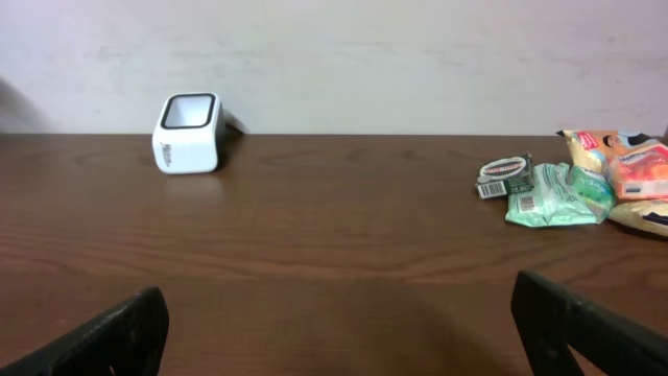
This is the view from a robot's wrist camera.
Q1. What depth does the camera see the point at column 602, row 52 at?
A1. approximately 53.2 cm

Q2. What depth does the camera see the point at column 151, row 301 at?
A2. approximately 8.4 cm

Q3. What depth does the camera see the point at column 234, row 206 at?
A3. approximately 42.8 cm

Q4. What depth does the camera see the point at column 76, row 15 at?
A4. approximately 53.7 cm

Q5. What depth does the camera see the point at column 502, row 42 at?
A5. approximately 53.0 cm

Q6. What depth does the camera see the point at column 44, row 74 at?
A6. approximately 58.9 cm

